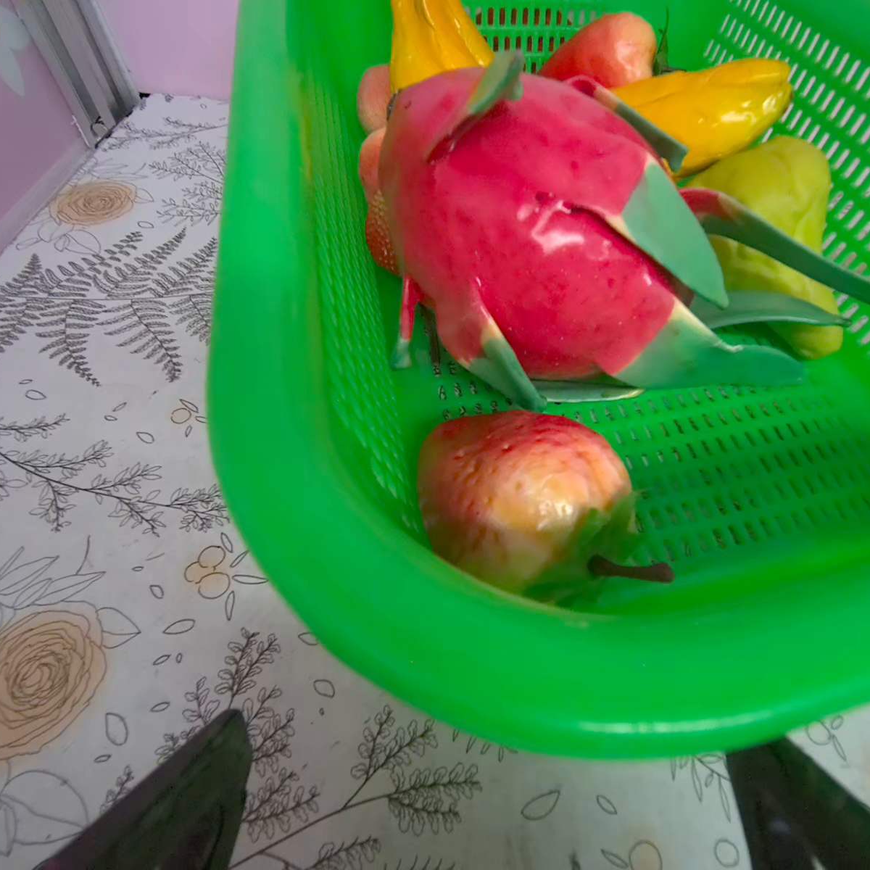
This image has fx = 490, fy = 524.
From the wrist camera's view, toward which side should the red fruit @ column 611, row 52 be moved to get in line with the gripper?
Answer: left
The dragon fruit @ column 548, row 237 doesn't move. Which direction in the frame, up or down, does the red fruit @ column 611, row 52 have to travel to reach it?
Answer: down
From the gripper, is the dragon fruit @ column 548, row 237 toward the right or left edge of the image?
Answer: right
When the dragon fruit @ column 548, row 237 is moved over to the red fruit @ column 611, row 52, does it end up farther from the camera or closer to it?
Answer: farther
